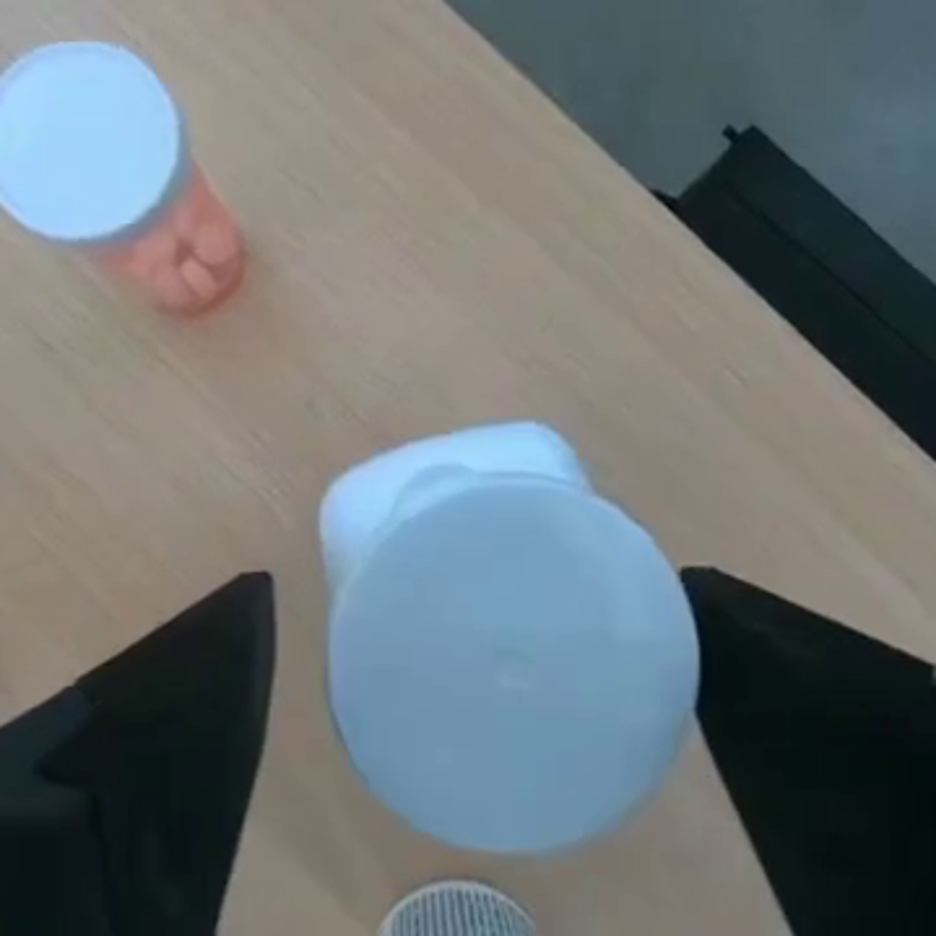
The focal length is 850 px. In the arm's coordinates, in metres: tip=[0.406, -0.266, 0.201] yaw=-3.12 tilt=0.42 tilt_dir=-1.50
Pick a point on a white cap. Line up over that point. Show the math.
White cap: at (513, 661)
Spot straight below the gripper: (487, 608)
Error right in the picture ≈ 0.001 m
Error up in the picture ≈ -0.003 m
Picture right, in the arm's axes = (cos(yaw), sin(yaw)) = (cos(-3.12), sin(-3.12)) = (-1.000, -0.022)
Picture up, in the arm's axes = (-sin(yaw), cos(yaw)) = (0.022, -1.000)
Move = error right × picture right + error up × picture up = 0.001 × (-1.000, -0.022) + (-0.003) × (0.022, -1.000) = (-0.001, 0.003) m
Goal = tip + move = (0.406, -0.266) + (-0.001, 0.003) = (0.405, -0.263) m
Length of the move = √((-0.001)² + 0.003²) = 0.003 m
Lined up before moving (within 0.02 m)? 0.003 < 0.02, so yes
